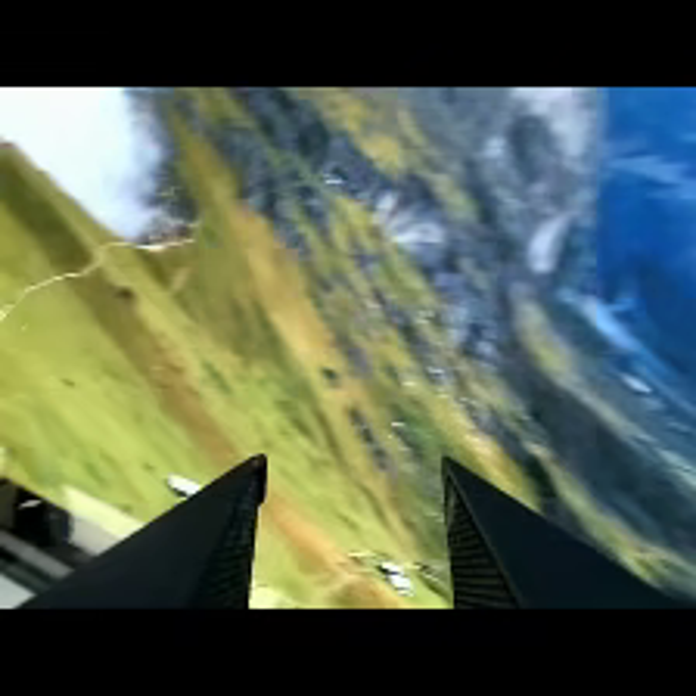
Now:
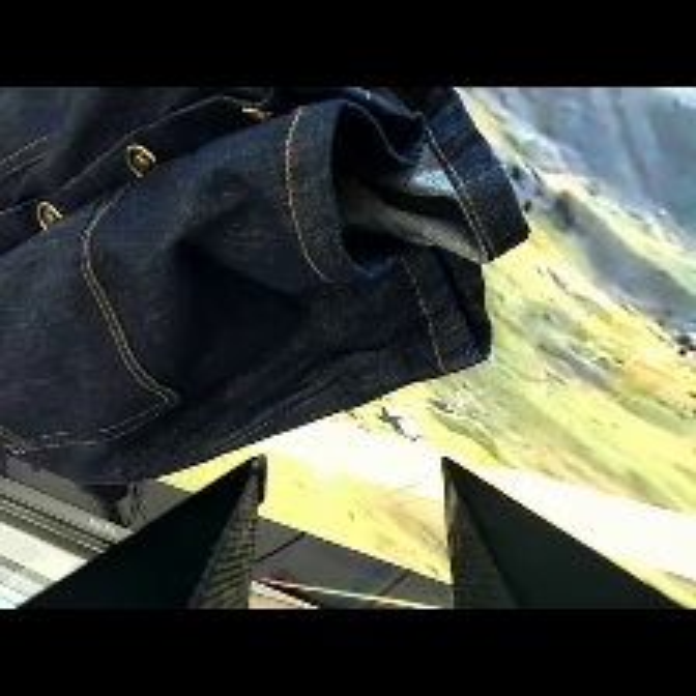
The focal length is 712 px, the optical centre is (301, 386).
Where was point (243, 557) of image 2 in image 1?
on the gripper
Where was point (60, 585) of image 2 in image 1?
on the gripper
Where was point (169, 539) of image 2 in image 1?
on the gripper
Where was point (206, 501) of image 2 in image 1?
on the gripper
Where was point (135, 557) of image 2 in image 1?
on the gripper
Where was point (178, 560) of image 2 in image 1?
on the gripper
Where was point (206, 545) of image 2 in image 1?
on the gripper
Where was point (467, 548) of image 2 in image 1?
on the gripper
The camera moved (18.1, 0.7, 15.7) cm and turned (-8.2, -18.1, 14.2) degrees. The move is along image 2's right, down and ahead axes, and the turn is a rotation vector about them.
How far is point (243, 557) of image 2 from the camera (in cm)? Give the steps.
Match in image 1: it moves with the camera, so can't triangulate
Depth: about 15.3 cm
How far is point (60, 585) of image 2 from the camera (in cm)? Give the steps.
Match in image 1: it moves with the camera, so can't triangulate
Depth: about 10.9 cm
